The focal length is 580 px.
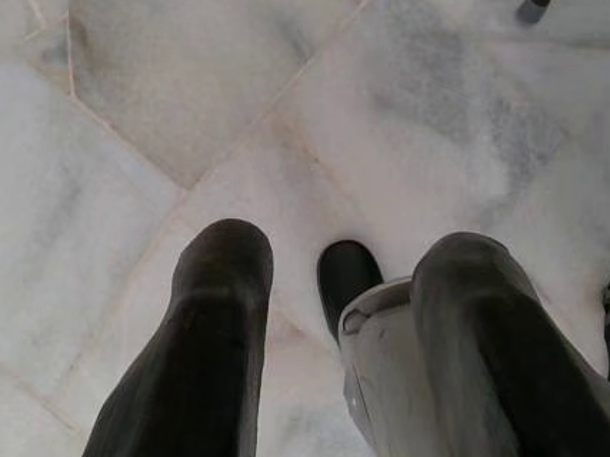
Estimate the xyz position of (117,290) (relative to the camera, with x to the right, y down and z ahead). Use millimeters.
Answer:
(-207, 68, 638)

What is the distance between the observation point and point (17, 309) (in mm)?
641

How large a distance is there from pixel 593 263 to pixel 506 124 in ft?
0.58

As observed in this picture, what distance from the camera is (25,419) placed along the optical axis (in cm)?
64.0

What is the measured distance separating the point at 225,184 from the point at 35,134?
219 millimetres

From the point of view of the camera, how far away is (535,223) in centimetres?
63.3

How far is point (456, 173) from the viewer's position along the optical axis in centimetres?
63.4

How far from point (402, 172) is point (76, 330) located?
0.40 meters

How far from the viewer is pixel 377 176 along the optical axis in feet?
2.08

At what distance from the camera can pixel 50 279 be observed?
64.0 centimetres

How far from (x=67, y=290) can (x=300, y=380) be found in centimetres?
27.5

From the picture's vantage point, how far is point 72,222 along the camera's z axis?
2.100 ft

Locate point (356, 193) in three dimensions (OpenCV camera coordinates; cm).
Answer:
(5.5, -3.8, 63.6)

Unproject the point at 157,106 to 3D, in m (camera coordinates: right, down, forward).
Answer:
(-0.162, -0.134, 0.639)

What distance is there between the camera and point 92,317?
0.64 m

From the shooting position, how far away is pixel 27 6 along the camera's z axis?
644 mm

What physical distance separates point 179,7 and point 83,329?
0.37 meters

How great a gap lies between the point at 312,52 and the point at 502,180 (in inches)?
9.81
